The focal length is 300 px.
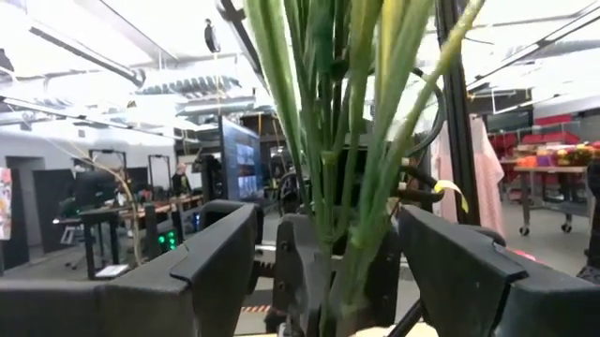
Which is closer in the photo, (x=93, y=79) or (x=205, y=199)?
(x=205, y=199)

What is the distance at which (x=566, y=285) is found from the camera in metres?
0.055

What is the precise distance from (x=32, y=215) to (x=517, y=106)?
7787mm

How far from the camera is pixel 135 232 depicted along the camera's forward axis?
4.084 meters

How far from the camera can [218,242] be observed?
0.075 m

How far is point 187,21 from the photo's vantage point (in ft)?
11.774

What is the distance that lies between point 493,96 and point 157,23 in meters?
4.913

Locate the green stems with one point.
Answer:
[342, 159]

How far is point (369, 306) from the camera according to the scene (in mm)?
161

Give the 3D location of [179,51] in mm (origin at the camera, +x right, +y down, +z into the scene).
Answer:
(-1689, -1657, 4146)

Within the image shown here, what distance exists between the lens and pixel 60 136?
493.5 cm

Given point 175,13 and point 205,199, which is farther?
point 175,13

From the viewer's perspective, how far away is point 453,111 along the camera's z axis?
0.632 meters

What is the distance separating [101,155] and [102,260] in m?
1.654

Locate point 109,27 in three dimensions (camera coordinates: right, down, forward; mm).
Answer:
(-2308, -1721, 3588)

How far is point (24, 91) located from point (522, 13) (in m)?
6.603

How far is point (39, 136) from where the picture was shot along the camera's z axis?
15.902ft

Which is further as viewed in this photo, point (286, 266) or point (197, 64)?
point (197, 64)
